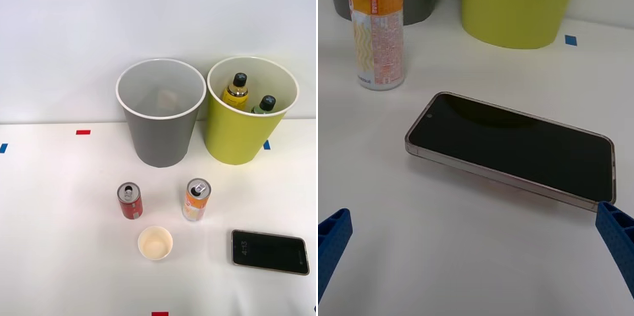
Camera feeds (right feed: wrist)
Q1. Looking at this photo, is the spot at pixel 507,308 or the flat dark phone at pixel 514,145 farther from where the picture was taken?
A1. the flat dark phone at pixel 514,145

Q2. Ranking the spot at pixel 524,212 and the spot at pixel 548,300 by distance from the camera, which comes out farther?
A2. the spot at pixel 524,212

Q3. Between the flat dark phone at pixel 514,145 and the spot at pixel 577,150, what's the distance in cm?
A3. about 5.2 cm

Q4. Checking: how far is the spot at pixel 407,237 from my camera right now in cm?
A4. about 24.1 cm

